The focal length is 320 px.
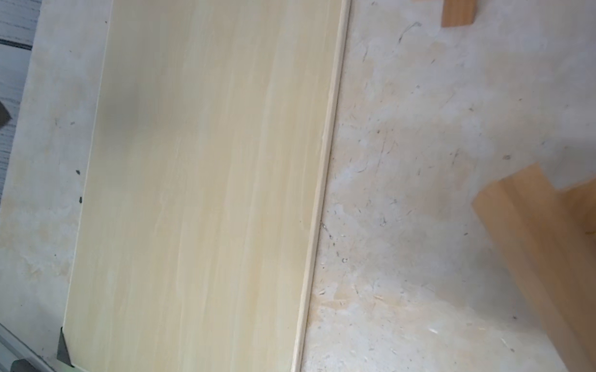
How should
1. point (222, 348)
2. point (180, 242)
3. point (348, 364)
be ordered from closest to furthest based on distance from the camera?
1. point (348, 364)
2. point (222, 348)
3. point (180, 242)

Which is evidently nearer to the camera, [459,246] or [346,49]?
[459,246]

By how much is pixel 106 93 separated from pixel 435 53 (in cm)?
35.8

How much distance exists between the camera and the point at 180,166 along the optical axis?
31.8cm

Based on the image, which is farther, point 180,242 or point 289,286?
point 180,242

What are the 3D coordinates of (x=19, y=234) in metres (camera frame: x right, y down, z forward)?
(-0.367, 0.064, 0.469)

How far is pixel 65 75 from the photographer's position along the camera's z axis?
0.47m

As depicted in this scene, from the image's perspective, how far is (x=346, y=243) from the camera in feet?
0.71

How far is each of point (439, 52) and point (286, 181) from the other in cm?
13.0

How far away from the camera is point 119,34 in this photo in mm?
411

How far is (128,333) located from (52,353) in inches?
5.60

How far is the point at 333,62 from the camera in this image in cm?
24.6

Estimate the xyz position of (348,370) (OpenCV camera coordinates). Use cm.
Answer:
(3.4, 11.3, 19.7)

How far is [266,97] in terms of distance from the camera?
10.85 inches

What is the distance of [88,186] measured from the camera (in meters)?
0.40

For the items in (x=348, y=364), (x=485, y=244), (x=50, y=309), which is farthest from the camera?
(x=50, y=309)

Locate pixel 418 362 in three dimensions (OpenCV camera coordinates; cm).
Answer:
(7.2, 9.8, 17.5)

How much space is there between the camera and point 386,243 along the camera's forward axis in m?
0.20

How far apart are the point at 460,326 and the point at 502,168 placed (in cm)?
8.7

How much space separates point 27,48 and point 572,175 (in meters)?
0.70

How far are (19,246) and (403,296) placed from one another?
1.680 feet

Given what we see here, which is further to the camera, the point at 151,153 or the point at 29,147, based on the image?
the point at 29,147

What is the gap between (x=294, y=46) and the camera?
0.884 ft
